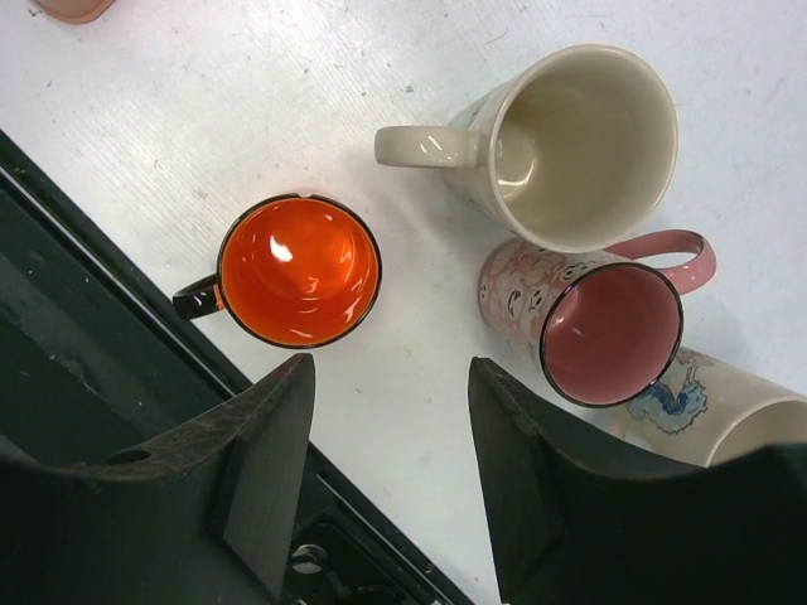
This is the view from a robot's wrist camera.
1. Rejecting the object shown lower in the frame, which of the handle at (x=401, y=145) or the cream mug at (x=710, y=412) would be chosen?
the handle
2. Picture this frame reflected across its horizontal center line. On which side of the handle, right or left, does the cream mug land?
right
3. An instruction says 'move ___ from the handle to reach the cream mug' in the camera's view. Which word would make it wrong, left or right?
left
